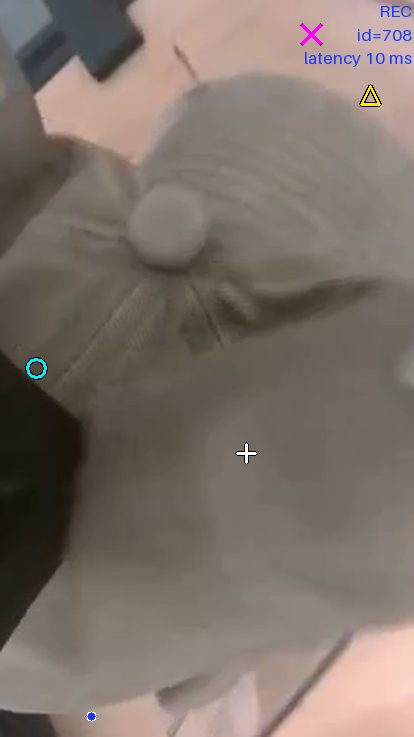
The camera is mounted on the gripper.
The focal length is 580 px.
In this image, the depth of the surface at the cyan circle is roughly 0.10m.
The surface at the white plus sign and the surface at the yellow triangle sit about 0.17m from each other.
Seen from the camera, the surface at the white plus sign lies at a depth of 0.09m.
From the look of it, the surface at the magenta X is 0.22m from the camera.
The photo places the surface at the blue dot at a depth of 0.25m.
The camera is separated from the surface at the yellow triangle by 0.21m.
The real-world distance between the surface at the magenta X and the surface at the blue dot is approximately 0.29m.
